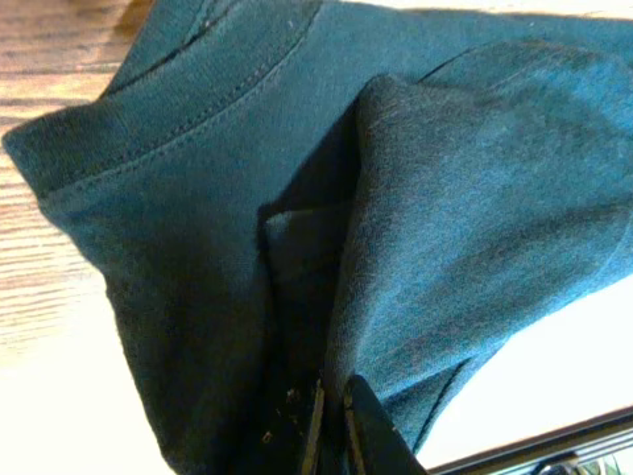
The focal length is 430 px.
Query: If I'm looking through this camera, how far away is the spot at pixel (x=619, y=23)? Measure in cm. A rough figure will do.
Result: Roughly 16 cm.
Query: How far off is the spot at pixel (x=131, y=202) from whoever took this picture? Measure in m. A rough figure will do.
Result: It's 0.14 m away.
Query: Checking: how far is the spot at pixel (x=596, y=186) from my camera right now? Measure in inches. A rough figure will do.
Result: The depth is 7 in.
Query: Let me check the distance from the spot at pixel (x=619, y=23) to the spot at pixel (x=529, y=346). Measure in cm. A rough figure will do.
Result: About 21 cm apart.
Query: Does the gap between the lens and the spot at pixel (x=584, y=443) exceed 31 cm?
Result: Yep.
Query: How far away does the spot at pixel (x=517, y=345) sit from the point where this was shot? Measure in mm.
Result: 288 mm or so.
